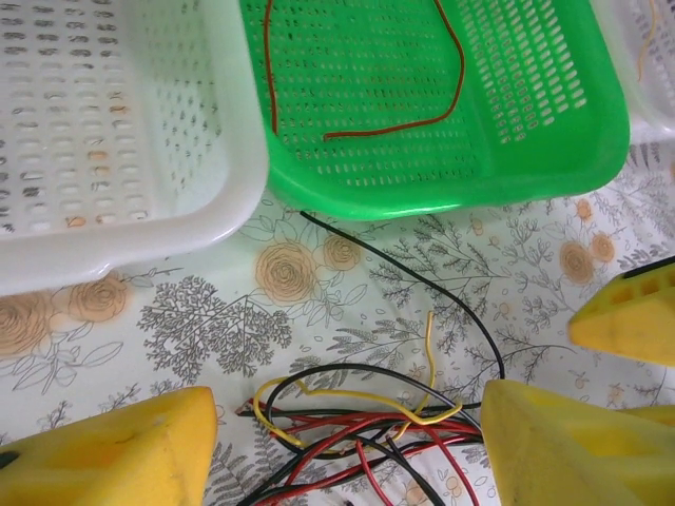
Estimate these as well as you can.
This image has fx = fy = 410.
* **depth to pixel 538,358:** 31.8 cm
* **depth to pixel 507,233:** 33.8 cm
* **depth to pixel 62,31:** 24.3 cm
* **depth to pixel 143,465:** 6.3 cm
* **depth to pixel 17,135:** 22.2 cm
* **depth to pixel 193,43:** 19.0 cm
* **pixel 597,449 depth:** 7.2 cm
